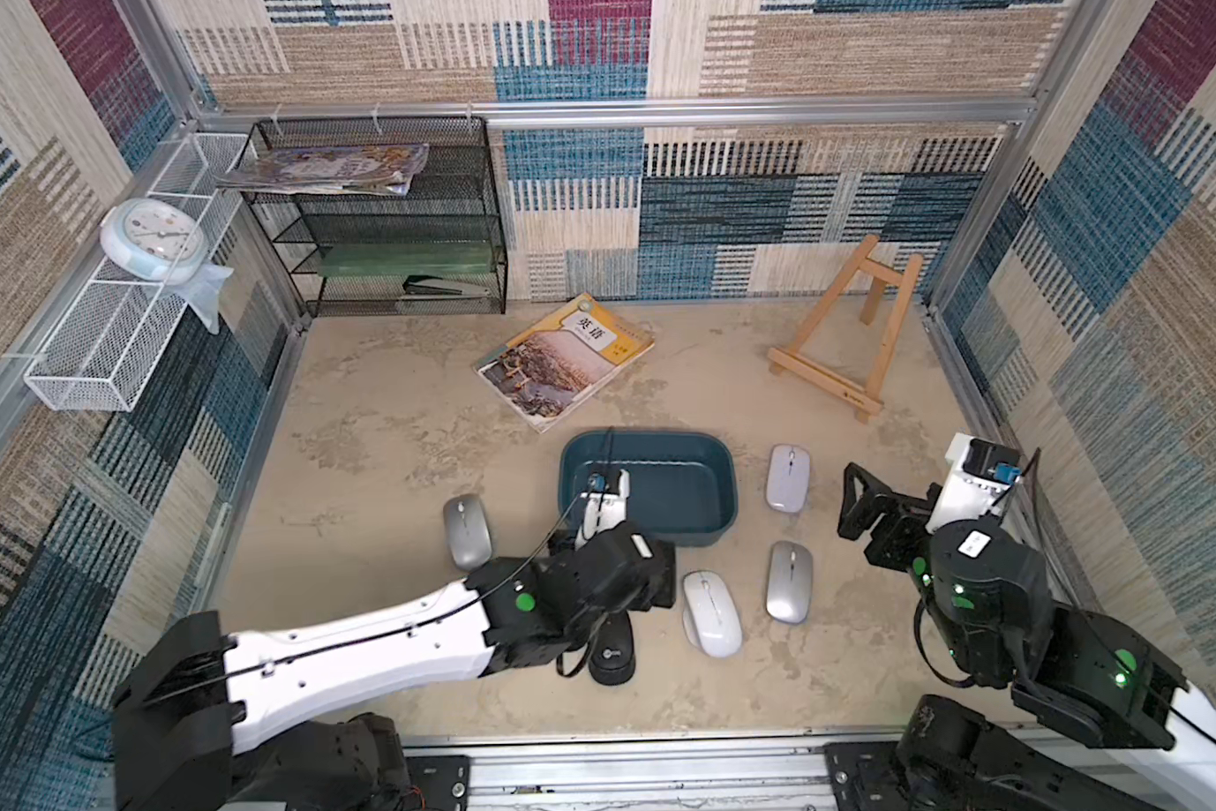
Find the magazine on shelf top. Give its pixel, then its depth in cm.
(383, 168), 88.7 cm
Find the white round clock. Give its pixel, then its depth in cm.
(163, 243), 76.6 cm
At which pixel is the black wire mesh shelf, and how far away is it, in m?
(435, 248), 1.138 m
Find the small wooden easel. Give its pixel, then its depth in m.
(809, 372), 1.065 m
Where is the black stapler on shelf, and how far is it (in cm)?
(416, 285), 110.8 cm
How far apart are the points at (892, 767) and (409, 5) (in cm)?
107.3
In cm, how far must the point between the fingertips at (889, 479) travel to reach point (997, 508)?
13.8
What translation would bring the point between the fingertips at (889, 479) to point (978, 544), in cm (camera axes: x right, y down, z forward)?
-2.3, 1.5, -19.9
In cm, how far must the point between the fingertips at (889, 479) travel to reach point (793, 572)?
25.5
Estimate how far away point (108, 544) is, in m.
0.783
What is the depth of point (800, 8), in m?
0.864
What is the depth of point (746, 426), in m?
1.048
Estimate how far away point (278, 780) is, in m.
0.514
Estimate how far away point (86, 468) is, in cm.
74.9
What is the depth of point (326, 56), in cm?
89.2
